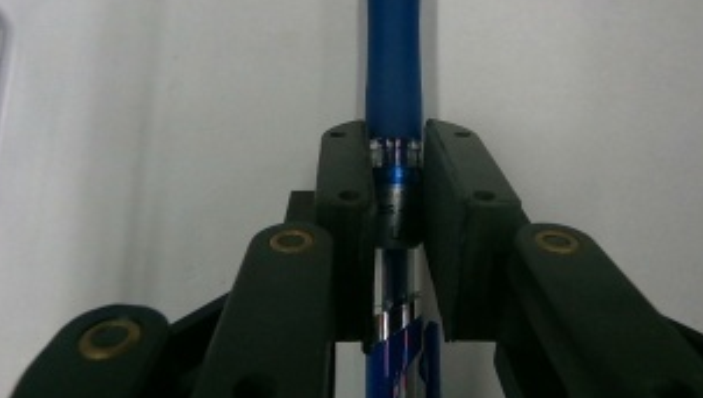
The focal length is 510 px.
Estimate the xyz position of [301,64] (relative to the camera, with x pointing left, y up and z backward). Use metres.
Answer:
(0.012, 0.031, -0.116)

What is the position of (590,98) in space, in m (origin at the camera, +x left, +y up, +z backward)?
(-0.052, 0.022, -0.109)

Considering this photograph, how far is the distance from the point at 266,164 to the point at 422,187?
3.9 cm

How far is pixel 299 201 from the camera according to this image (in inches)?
3.54

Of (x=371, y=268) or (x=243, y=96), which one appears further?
(x=243, y=96)

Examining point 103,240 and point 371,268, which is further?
point 103,240

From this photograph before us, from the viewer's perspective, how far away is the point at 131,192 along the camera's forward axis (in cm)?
12.0

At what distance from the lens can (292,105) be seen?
0.116 metres

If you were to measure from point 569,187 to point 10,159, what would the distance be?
0.433ft

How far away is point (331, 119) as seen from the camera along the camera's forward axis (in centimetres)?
11.5

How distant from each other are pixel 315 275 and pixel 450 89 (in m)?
0.065

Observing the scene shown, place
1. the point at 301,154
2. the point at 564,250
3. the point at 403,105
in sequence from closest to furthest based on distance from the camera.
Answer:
the point at 564,250
the point at 403,105
the point at 301,154

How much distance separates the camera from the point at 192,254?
118 mm

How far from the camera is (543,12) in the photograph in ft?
0.361

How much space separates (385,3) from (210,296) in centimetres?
7.5

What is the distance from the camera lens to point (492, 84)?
11.1 cm

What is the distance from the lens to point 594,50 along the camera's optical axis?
109 mm
